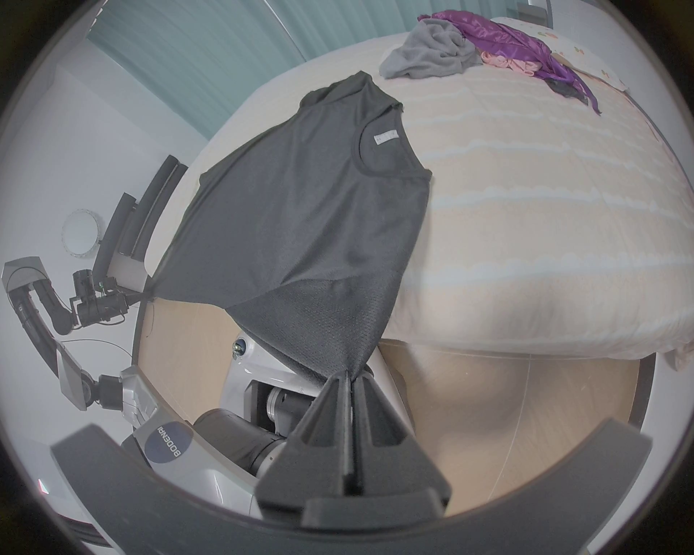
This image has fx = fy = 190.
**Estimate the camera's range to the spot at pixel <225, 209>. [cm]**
approximately 32.0 cm

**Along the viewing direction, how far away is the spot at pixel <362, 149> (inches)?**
approximately 8.9 in

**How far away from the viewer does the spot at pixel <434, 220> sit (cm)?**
approximately 16.4 cm

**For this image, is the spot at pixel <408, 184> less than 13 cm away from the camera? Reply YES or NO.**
NO

